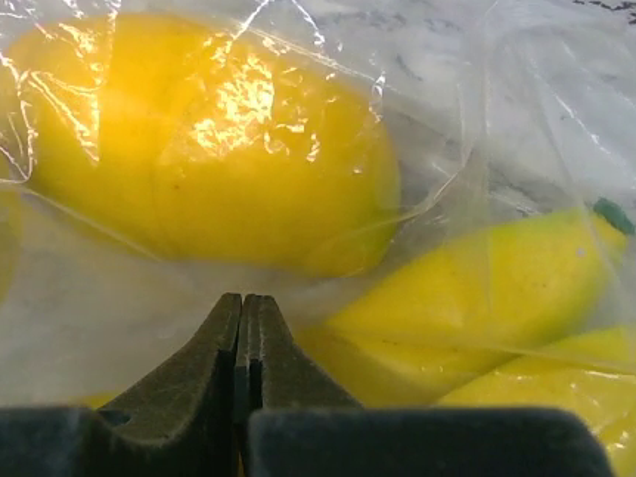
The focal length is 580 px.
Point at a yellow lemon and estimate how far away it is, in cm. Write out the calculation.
Position in the image: (188, 135)
Endpoints: (182, 258), (210, 29)
Span in the image = √((210 − 182)² + (258 − 29)²) = 231 px
Physical span ≈ 5.9 cm
Distance = focal length × physical span ÷ span in the image = 580 × 5.9 ÷ 231 = 14.8 cm
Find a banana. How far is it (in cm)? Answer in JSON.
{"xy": [630, 378], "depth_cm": 11.0}
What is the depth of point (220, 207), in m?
0.139
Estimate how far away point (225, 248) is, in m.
0.146
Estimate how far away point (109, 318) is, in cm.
18.1
